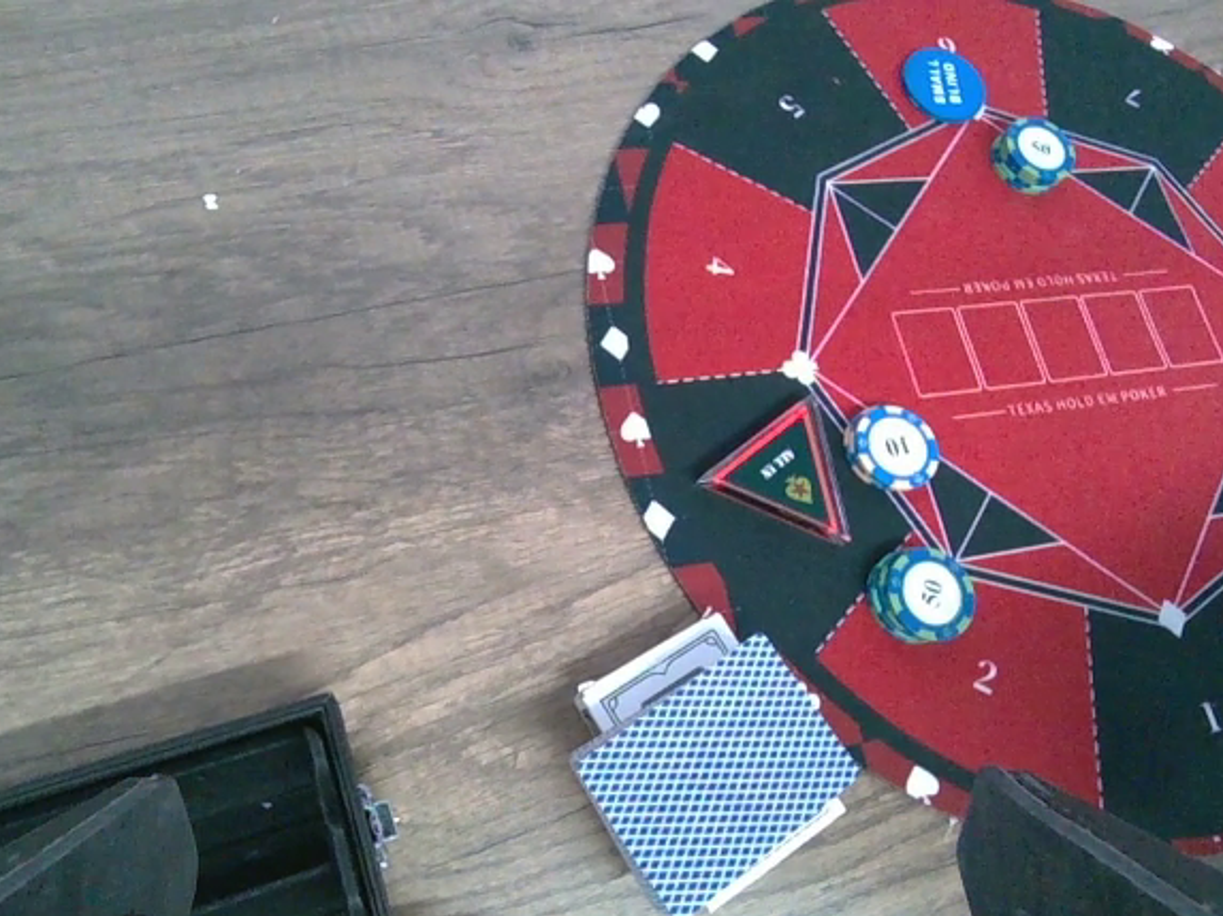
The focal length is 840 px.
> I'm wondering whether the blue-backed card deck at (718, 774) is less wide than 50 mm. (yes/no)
No
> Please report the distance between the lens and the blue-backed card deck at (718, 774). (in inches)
11.5 in
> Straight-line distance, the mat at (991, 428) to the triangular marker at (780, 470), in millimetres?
115 mm
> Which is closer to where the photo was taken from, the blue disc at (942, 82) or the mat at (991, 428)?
The mat
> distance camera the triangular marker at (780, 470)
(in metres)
0.367 m
